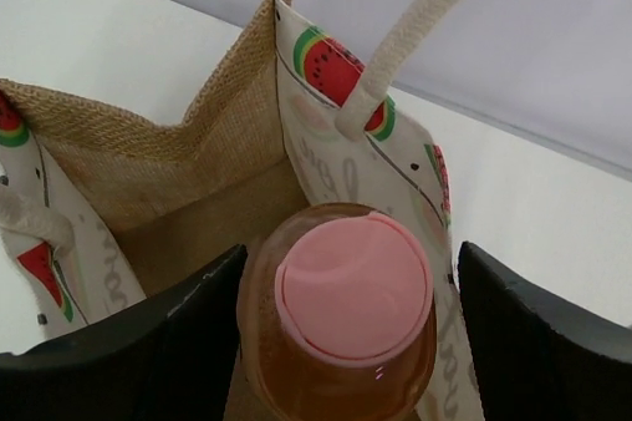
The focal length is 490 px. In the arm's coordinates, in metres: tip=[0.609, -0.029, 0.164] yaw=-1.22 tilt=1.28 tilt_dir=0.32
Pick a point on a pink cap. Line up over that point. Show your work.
Pink cap: at (352, 282)
Going straight down, the gripper lands at: (352, 255)
Gap right in the picture: about -0.003 m
Gap up in the picture: about -0.018 m
Picture right, in the arm's axes = (cos(yaw), sin(yaw)) = (cos(-1.22), sin(-1.22)) = (0.344, -0.939)
Picture up, in the arm's axes = (-sin(yaw), cos(yaw)) = (0.939, 0.344)
Move = gap right * picture right + gap up * picture up = -0.003 * (0.344, -0.939) + (-0.018) * (0.939, 0.344) = (-0.018, -0.003) m
Target = tip + move = (0.609, -0.029) + (-0.018, -0.003) = (0.591, -0.032) m
Distance to move = sqrt((-0.018)^2 + (-0.003)^2) = 0.018 m
Lined up already (within 0.02 m)? 0.018 < 0.02, so yes
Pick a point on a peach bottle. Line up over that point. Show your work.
Peach bottle: at (336, 307)
Going straight down, the gripper lands at: (352, 255)
Gap right in the picture: about -0.007 m
Gap up in the picture: about -0.023 m
Picture right, in the arm's axes = (cos(yaw), sin(yaw)) = (cos(-1.22), sin(-1.22)) = (0.344, -0.939)
Picture up, in the arm's axes = (-sin(yaw), cos(yaw)) = (0.939, 0.344)
Move = gap right * picture right + gap up * picture up = -0.007 * (0.344, -0.939) + (-0.023) * (0.939, 0.344) = (-0.024, -0.001) m
Target = tip + move = (0.609, -0.029) + (-0.024, -0.001) = (0.585, -0.030) m
Distance to move = sqrt((-0.024)^2 + (-0.001)^2) = 0.024 m
Lined up already (within 0.02 m)? 0.024 >= 0.02, so no
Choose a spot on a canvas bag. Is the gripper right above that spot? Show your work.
Canvas bag: at (168, 188)
Going straight down, the gripper lands at: (352, 255)
Gap right in the picture: about -0.078 m
Gap up in the picture: about 0.048 m
Picture right, in the arm's axes = (cos(yaw), sin(yaw)) = (cos(-1.22), sin(-1.22)) = (0.344, -0.939)
Picture up, in the arm's axes = (-sin(yaw), cos(yaw)) = (0.939, 0.344)
Move = gap right * picture right + gap up * picture up = -0.078 * (0.344, -0.939) + 0.048 * (0.939, 0.344) = (0.018, 0.090) m
Target = tip + move = (0.609, -0.029) + (0.018, 0.090) = (0.627, 0.061) m
Distance to move = sqrt(0.018^2 + 0.090^2) = 0.092 m
Lined up (within 0.02 m)? 0.092 >= 0.02, so no
